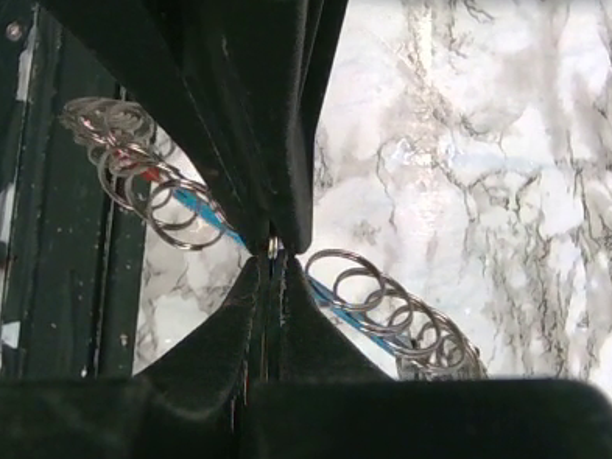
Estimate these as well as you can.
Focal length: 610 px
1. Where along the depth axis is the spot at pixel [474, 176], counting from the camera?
The spot at pixel [474, 176] sits about 15.1 inches away.
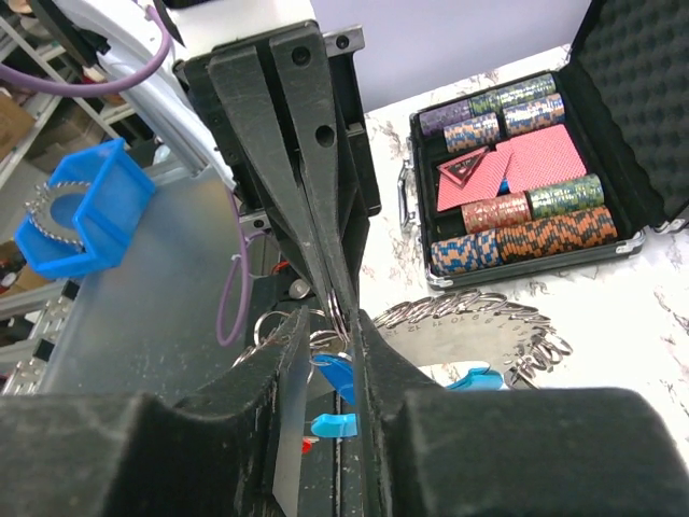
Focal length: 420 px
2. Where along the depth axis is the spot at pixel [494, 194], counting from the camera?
The spot at pixel [494, 194] sits about 18.8 inches away.
